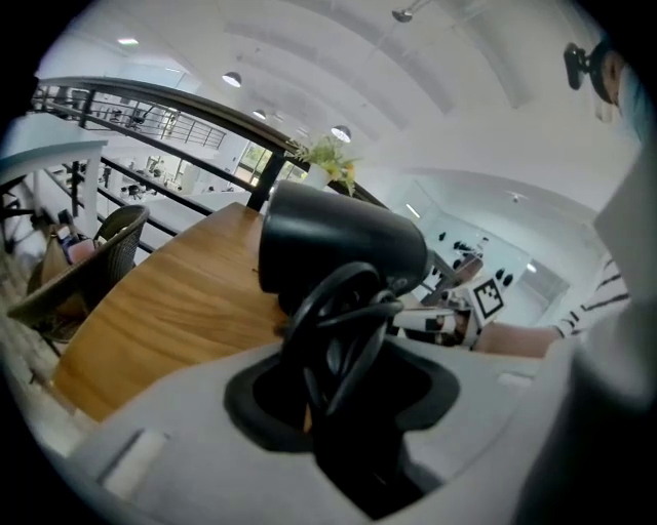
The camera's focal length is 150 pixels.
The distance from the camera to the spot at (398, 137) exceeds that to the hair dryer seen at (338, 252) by 2904 millimetres.
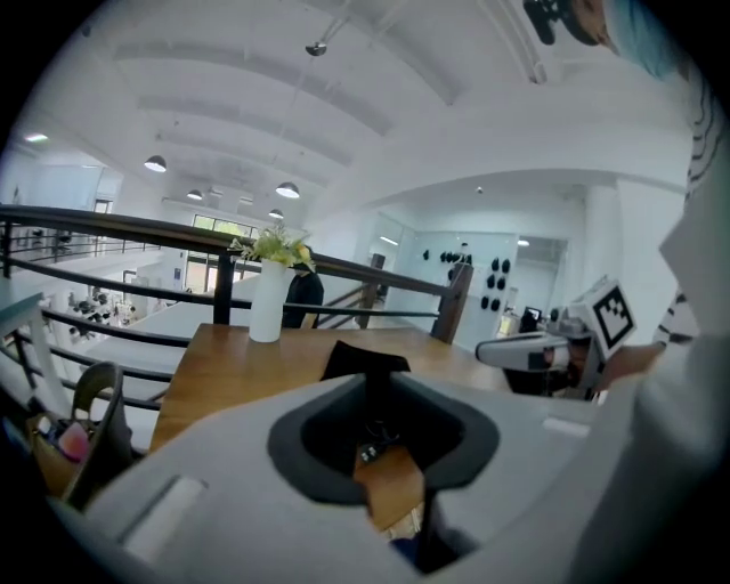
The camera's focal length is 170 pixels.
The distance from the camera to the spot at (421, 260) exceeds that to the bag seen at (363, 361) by 3968 millimetres.
